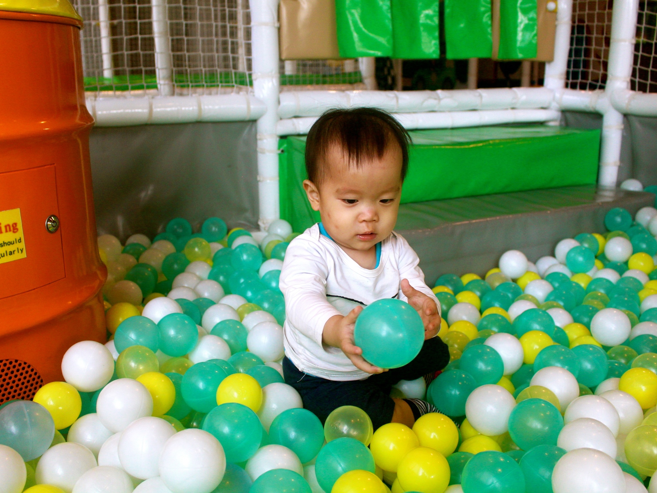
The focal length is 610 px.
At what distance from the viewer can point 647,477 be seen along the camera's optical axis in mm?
1128

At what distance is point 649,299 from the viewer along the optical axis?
181 cm

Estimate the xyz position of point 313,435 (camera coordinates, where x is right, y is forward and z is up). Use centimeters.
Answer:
(-3, 111, -34)

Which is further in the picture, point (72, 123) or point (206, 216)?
point (206, 216)

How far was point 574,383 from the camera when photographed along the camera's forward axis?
4.16 feet

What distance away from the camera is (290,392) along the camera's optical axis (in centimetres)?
125

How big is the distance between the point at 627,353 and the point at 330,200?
848 millimetres

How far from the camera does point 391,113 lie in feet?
8.41

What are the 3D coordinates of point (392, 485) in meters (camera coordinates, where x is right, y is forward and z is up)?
(0.12, 1.11, -0.44)

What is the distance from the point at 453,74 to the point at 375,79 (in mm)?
1148

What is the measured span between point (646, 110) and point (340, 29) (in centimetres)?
136

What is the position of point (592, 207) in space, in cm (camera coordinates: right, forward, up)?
(103, 237, 15)

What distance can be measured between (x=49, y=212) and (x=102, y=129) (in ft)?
3.33

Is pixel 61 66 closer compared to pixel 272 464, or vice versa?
pixel 272 464

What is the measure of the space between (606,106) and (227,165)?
171 cm

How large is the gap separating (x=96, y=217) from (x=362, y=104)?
3.69 feet

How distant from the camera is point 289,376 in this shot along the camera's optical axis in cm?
132

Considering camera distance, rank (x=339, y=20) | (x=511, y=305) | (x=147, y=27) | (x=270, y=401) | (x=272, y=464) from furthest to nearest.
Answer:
(x=147, y=27), (x=339, y=20), (x=511, y=305), (x=270, y=401), (x=272, y=464)

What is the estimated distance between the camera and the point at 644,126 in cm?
267

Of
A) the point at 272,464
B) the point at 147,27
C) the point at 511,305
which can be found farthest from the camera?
the point at 147,27

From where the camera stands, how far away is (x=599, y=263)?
7.31 feet

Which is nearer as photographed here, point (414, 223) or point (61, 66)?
point (61, 66)

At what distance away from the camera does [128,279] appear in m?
1.86
